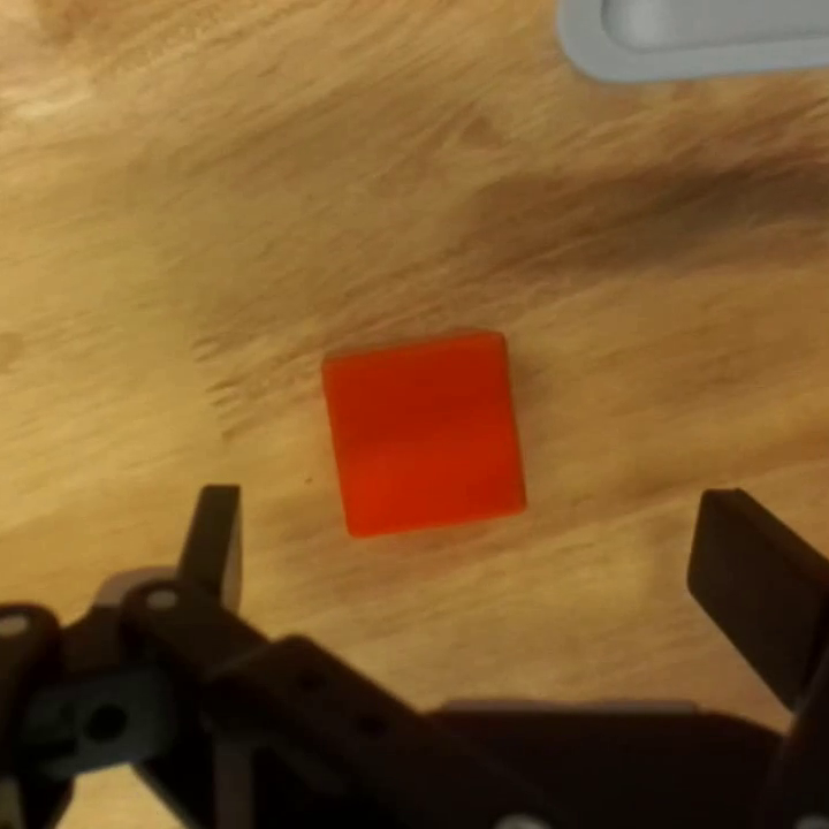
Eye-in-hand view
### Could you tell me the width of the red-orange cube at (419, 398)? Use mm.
About 32 mm across.

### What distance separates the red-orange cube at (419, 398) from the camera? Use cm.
It's 14.7 cm away.

